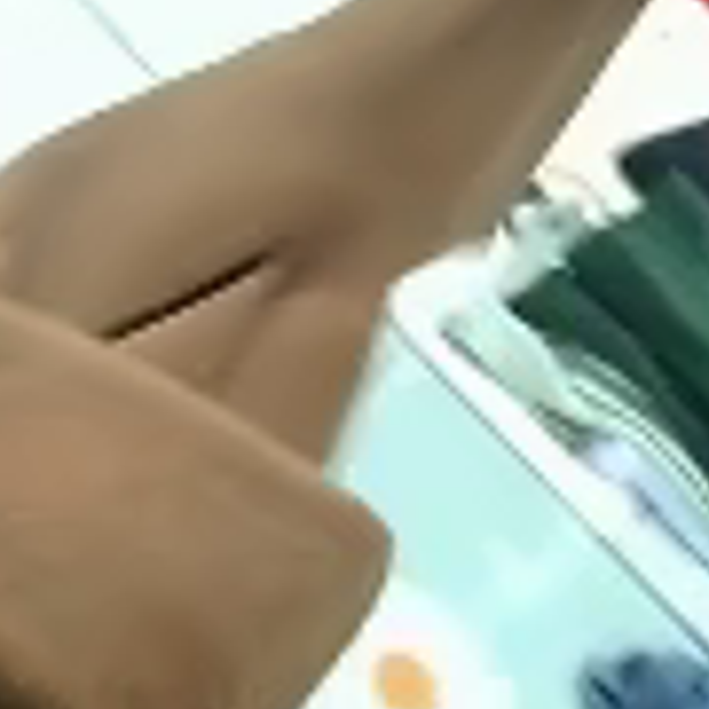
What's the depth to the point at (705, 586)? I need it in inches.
Approx. 39.6 inches.
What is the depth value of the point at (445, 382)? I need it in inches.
Approx. 39.4 inches.
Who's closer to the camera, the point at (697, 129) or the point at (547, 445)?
The point at (547, 445).
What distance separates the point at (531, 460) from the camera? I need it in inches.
Approx. 39.3 inches.
